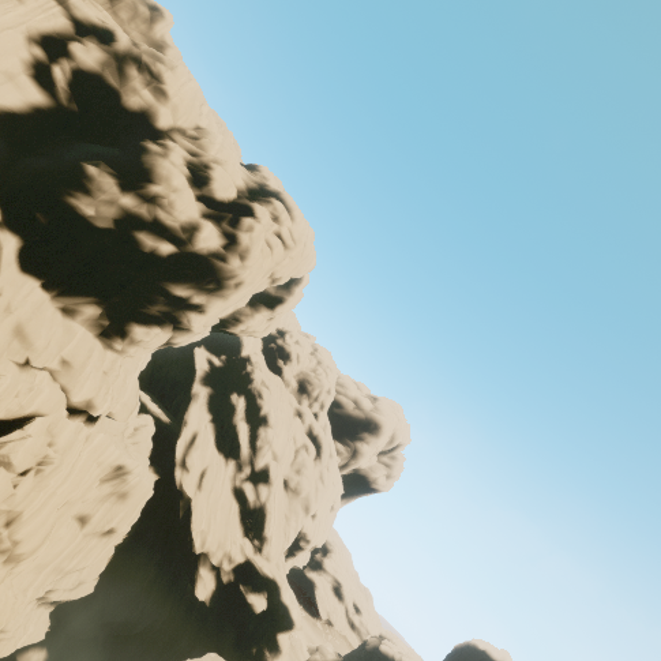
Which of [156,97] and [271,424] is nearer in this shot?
[156,97]

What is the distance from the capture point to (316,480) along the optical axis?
48.8 m

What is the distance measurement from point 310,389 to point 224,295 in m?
31.8

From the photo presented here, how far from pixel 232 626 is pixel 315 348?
37884 mm

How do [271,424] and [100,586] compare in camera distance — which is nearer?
[100,586]

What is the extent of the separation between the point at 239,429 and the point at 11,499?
2581 centimetres

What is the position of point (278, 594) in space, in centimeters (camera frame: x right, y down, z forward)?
(-468, 2344, 3717)

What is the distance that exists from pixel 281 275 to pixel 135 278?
10.7 meters

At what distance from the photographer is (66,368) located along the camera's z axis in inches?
871

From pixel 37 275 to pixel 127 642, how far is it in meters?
29.8

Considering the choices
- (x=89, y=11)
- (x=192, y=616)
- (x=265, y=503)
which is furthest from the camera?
(x=265, y=503)

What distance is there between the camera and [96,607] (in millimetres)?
29725

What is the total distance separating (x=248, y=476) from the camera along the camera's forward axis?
42500 mm

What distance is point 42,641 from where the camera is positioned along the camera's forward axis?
2761 centimetres

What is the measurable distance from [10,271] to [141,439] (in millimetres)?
18431

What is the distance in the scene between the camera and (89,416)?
2388cm

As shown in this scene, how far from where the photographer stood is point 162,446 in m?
39.2

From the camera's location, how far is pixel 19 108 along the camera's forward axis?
23503mm

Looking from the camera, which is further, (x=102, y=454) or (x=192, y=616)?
(x=192, y=616)

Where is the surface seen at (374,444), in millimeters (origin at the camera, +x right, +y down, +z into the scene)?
(6947, 19306, 72873)

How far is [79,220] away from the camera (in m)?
22.4

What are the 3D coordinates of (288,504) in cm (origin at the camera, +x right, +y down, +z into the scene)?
(-454, 1820, 4420)

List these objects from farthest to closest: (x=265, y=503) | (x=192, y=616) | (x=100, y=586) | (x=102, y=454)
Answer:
(x=265, y=503) → (x=192, y=616) → (x=100, y=586) → (x=102, y=454)
